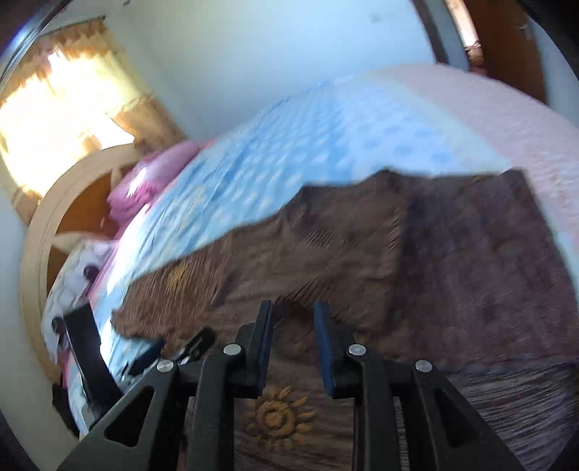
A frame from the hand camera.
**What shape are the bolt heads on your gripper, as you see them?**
The bolt heads on my gripper look round.

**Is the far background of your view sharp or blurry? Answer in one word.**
Blurry

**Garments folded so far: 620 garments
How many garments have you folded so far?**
620 garments

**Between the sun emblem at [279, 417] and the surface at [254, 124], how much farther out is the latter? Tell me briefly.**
83.4 cm behind.

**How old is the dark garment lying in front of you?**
I can't tell how old the garment is from a photo.

